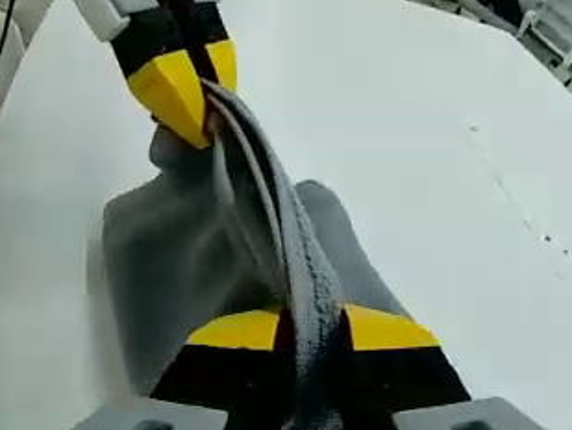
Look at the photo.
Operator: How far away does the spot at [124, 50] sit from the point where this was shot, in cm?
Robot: Looks like 15.1 cm.
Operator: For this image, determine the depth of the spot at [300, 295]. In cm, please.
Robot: About 10.8 cm.
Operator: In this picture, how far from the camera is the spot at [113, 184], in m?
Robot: Its depth is about 0.302 m.
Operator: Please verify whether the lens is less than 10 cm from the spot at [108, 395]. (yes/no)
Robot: No.
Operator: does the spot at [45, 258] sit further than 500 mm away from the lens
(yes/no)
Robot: No.
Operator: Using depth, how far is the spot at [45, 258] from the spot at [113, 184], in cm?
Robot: Around 8.8 cm.
